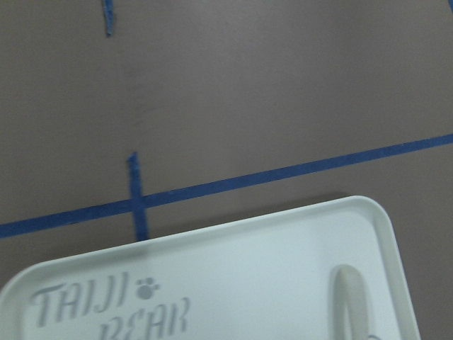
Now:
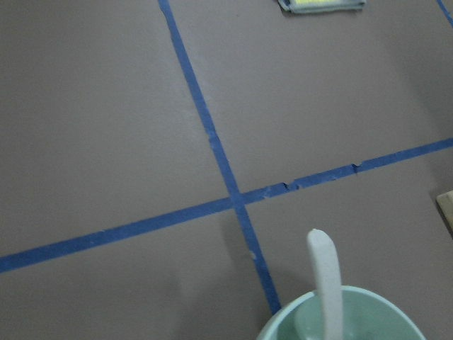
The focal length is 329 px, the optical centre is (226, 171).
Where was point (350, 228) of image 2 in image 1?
out of view
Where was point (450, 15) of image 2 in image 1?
out of view
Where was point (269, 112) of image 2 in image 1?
out of view
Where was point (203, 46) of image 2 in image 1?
out of view
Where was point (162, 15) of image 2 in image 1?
out of view
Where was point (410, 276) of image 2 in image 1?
out of view
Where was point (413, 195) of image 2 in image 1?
out of view
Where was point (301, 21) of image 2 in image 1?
out of view
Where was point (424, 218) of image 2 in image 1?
out of view
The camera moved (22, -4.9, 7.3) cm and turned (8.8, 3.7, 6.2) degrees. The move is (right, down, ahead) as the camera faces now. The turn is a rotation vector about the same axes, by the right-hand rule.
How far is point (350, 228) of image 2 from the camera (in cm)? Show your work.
Same point in image 1: out of view, so can't triangulate
Estimated depth: about 30.1 cm
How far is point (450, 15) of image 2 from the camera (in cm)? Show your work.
Same point in image 1: out of view, so can't triangulate
Estimated depth: about 47.2 cm
